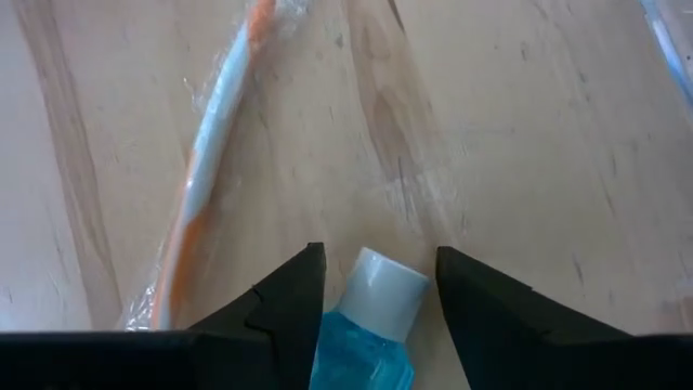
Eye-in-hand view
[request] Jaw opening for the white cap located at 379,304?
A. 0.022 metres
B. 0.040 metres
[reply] A
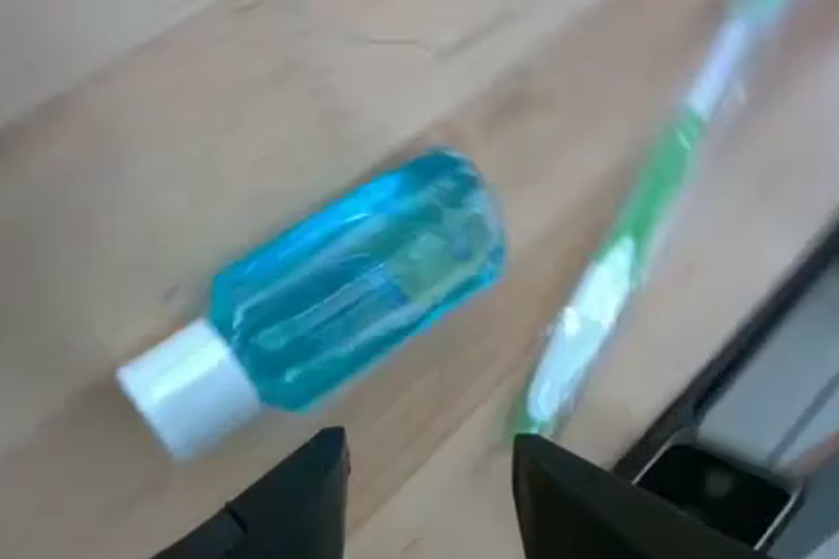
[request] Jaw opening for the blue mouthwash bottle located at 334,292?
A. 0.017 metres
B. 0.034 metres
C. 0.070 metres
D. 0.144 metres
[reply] B
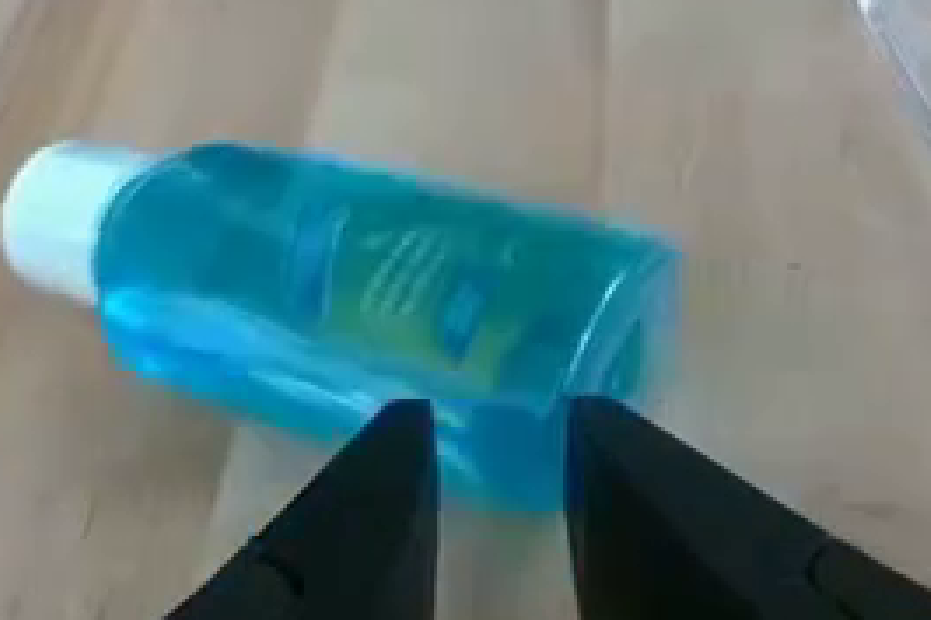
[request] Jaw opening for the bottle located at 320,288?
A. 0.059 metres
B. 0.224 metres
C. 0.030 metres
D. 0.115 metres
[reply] C
